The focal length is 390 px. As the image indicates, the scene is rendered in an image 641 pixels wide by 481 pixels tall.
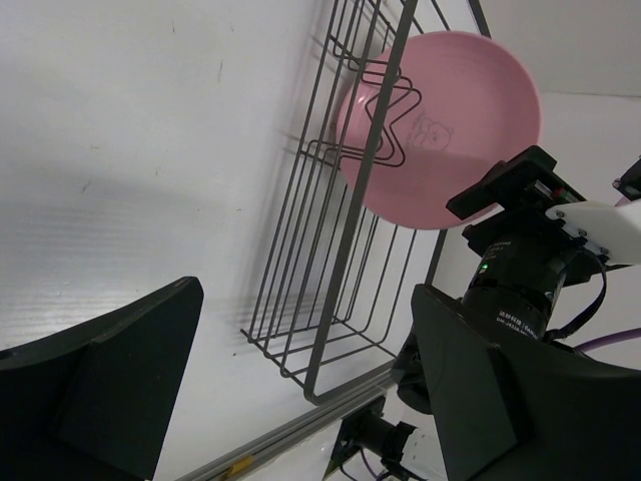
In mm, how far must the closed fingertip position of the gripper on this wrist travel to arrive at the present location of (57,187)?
178

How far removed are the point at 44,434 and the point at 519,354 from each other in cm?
9.0

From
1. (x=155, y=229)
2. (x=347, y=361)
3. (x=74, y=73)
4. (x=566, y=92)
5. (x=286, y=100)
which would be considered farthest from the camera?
(x=566, y=92)

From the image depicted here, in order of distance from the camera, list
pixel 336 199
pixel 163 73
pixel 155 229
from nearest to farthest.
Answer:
pixel 163 73, pixel 155 229, pixel 336 199

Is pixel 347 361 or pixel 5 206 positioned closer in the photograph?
pixel 5 206

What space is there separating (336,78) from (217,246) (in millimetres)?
218

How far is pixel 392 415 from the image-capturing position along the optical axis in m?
0.95

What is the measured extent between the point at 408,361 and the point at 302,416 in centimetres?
32.8

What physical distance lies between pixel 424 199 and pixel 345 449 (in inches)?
21.02

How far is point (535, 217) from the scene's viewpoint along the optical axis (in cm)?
27.2

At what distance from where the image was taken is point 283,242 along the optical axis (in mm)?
419

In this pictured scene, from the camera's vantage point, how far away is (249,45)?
1.041ft

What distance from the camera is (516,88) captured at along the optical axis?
36.6cm

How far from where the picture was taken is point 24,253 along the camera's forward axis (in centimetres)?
22.6

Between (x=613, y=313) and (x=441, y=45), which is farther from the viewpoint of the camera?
(x=613, y=313)

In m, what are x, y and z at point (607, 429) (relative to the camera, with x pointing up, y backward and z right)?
(-0.025, -0.053, 0.039)

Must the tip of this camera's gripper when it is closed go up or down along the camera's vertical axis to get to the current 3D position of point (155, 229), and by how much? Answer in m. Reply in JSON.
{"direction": "up", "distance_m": 0.027}

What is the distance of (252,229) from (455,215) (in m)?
0.20

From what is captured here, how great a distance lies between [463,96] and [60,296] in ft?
1.27

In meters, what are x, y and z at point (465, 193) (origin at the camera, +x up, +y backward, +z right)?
(0.043, -0.334, 0.123)

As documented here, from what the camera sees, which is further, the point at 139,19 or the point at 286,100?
the point at 286,100

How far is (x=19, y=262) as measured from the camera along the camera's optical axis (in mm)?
225

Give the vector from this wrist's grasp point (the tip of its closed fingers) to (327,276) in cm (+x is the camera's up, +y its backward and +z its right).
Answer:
(-2.5, -36.6, 1.4)

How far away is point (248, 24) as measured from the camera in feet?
1.02

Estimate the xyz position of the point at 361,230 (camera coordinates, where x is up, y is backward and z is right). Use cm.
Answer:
(1.9, -56.0, 5.7)

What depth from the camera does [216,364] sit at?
389mm

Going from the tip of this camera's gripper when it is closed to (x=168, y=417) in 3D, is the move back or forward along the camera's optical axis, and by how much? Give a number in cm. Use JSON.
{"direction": "back", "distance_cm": 2.6}
